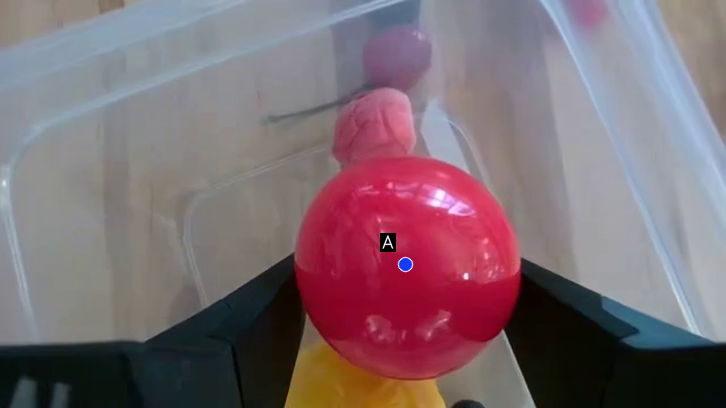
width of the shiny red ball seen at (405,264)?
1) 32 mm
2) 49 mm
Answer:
2
